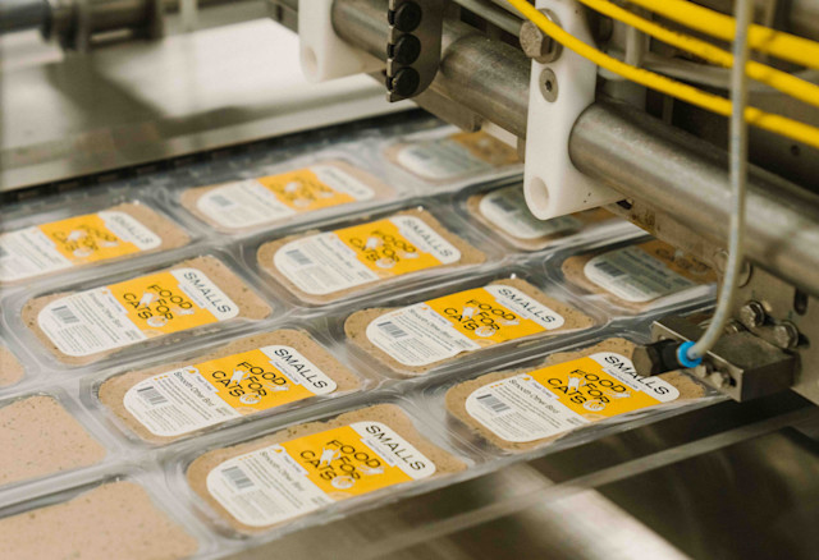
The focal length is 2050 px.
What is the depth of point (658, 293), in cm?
138.4
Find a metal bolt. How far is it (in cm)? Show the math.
Location: (539, 42)
Opposite edges: (529, 22), (549, 62)
Apparent span = sqrt((549 - 529)^2 + (62 - 22)^2) = 45 px
Physical span ≈ 2.4 cm
Distance = focal length * physical span / apparent span = 2050 * 2.4 / 45 = 109.3 cm
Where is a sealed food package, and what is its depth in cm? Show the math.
Location: (315, 466)
Opposite edges: (195, 491), (453, 455)
Apparent span = sqrt((453 - 195)^2 + (491 - 455)^2) = 260 px
Physical span ≈ 15.3 cm
Distance = focal length * physical span / apparent span = 2050 * 15.3 / 260 = 120.6 cm
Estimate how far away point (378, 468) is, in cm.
119.5
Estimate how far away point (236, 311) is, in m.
1.35
